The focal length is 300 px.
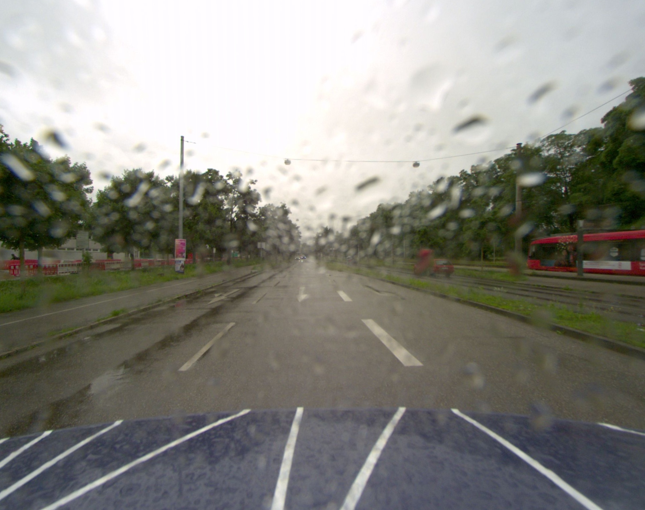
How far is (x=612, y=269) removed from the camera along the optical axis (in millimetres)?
23331

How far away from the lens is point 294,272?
28993 mm

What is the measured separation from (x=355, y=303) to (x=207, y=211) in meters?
22.9

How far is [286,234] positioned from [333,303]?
5671cm

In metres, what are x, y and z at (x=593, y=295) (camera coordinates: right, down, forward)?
(12.09, 1.83, 14.53)

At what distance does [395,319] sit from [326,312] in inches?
79.7

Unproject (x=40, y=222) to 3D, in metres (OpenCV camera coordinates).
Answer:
(-8.85, -1.01, 8.82)

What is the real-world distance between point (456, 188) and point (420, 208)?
8510 mm

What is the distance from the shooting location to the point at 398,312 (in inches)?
342

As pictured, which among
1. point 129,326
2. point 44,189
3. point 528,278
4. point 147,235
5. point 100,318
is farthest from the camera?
point 147,235

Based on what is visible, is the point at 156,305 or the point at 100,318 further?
the point at 156,305

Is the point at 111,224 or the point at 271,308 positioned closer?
the point at 271,308

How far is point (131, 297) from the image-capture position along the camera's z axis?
38.1 feet

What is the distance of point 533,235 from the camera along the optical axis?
40.4 meters

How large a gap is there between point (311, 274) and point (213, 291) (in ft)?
37.1

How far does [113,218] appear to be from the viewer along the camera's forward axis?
2648cm

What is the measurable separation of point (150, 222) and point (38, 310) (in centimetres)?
2089

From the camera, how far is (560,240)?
27.7 m

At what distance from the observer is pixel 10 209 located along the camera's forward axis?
8.42 metres

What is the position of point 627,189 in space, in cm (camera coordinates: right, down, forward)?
(2789, -595, 3004)

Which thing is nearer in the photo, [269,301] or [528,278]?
[269,301]

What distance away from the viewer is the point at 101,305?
31.9 feet

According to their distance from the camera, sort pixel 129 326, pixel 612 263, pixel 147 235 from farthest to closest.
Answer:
pixel 147 235 → pixel 612 263 → pixel 129 326
